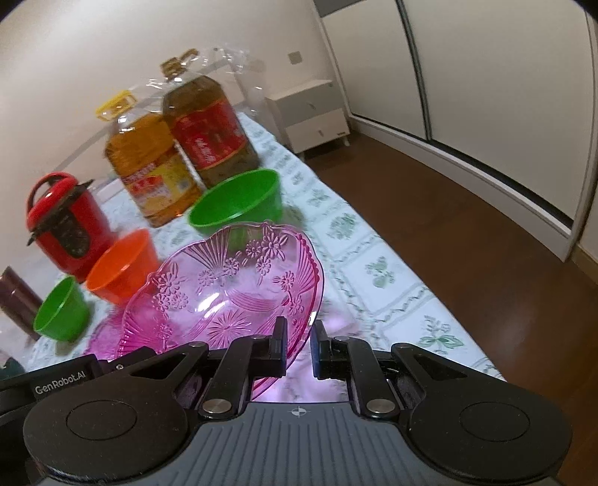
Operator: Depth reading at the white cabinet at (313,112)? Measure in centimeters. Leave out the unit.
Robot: 162.3
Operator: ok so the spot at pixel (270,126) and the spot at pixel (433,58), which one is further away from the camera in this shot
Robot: spot at pixel (270,126)
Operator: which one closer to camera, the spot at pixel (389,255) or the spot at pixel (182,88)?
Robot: spot at pixel (389,255)
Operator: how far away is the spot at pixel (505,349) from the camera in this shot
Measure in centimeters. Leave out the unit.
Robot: 60.2
